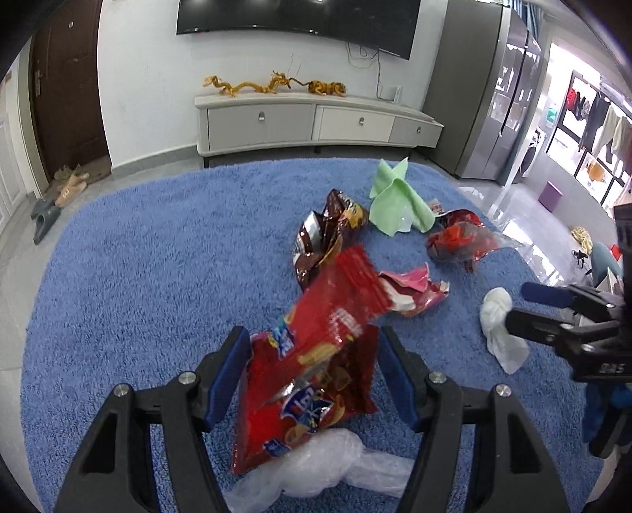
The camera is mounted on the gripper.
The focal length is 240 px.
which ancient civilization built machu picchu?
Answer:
the inca built machu picchu in the 15th century.
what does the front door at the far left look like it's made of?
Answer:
dark brown wood
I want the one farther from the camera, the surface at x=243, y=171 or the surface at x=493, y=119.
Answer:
That's the surface at x=493, y=119.
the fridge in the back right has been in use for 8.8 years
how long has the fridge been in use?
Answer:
8.8 years
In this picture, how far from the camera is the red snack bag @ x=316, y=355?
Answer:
8.2 cm or so.
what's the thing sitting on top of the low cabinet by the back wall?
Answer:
it's a golden dragon figurine.
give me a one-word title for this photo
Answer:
litter
